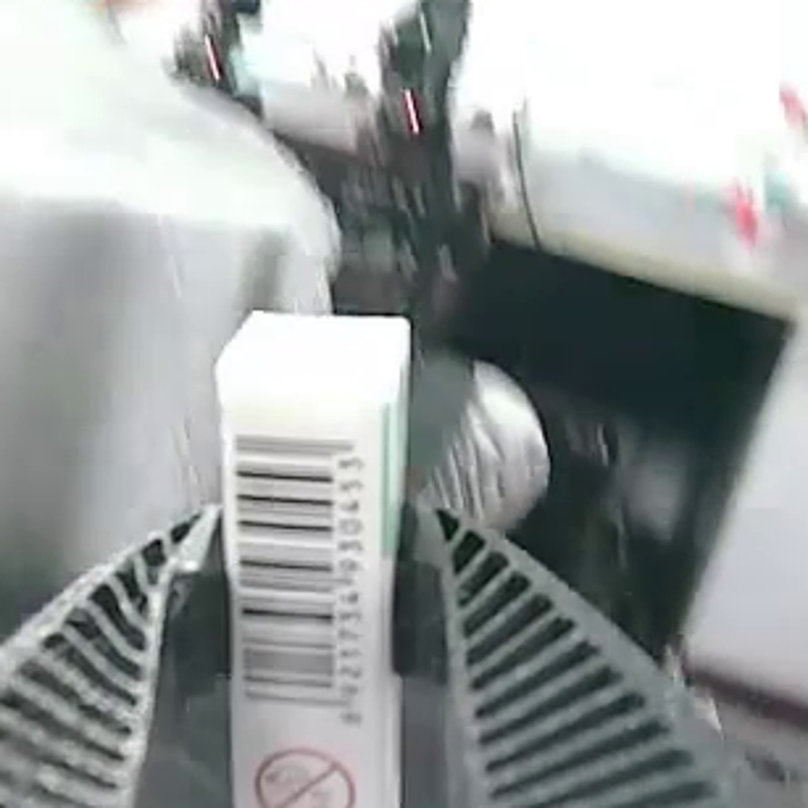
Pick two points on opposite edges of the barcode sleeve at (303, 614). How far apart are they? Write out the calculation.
Real size ≈ 1.7 cm
Endpoints: (230, 613), (390, 617)
Size in pixels = √((390 − 230)² + (617 − 613)²) = 160 px
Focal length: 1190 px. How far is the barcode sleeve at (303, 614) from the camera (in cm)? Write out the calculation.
Distance = focal length × real size / size in pixels = 1190 × 1.7 / 160 = 12.6 cm
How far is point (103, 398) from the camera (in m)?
0.519
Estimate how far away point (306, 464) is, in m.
0.122
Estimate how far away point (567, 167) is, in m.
1.475
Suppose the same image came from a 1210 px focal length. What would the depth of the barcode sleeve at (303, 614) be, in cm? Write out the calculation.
Distance = focal length × real size / size in pixels = 1210 × 1.7 / 160 = 12.9 cm
